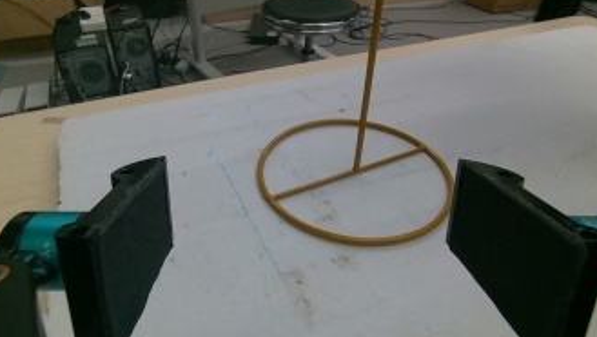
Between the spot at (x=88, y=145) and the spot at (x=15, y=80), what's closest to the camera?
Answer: the spot at (x=88, y=145)
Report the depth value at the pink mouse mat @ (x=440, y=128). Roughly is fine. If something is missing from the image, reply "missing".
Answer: missing
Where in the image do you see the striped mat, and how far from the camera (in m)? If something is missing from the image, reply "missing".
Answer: missing
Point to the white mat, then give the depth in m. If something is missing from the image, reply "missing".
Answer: (x=541, y=100), 0.45 metres
